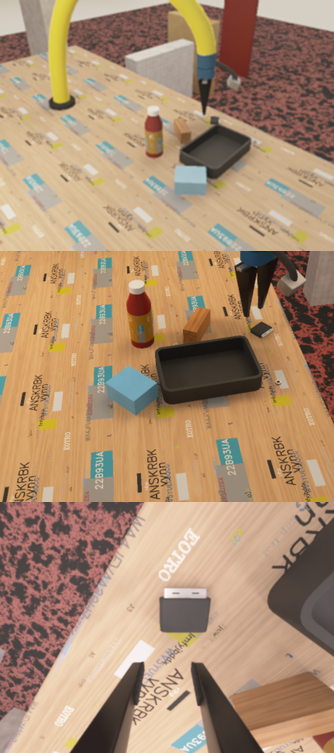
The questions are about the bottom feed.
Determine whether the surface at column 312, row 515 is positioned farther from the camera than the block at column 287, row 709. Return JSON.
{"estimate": false}
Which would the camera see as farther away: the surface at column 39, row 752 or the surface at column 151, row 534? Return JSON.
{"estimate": "surface at column 39, row 752"}
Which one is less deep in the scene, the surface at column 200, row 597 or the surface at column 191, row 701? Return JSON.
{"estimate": "surface at column 200, row 597"}
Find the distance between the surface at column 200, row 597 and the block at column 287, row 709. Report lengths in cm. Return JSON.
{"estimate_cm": 12.4}
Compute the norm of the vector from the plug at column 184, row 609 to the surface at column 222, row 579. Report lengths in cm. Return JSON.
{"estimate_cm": 3.8}
